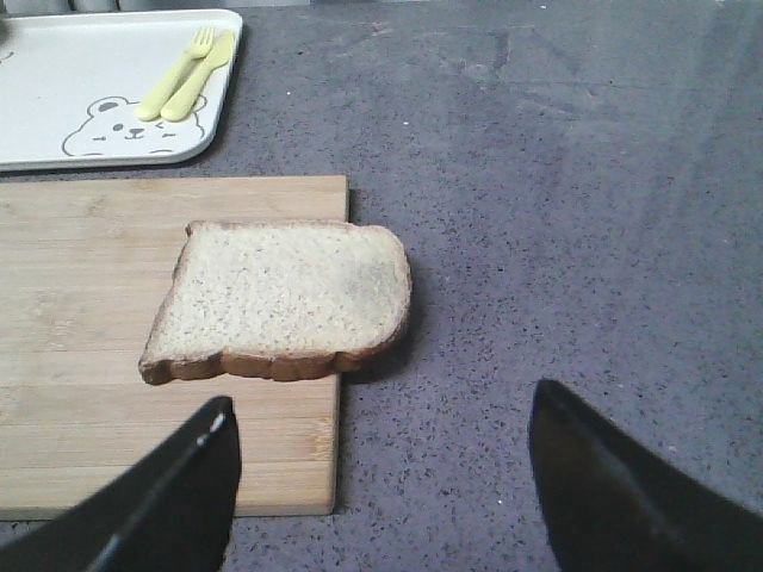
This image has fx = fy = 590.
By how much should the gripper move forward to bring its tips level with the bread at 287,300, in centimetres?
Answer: 20.4 centimetres in the pointing direction.
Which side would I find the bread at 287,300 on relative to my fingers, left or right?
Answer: Should be left.
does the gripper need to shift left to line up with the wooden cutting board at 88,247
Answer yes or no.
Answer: Yes
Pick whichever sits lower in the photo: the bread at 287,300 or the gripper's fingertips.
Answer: In the photo, the gripper's fingertips appear lower than the bread at 287,300.
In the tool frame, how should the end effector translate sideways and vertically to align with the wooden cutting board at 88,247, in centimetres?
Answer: Go 19.5 centimetres left and 5.0 centimetres down.
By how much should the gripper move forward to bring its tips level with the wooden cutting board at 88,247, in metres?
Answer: 0.270 metres forward.
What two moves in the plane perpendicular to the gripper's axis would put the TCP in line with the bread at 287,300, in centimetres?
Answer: Go 5.5 centimetres left and 5.9 centimetres down.
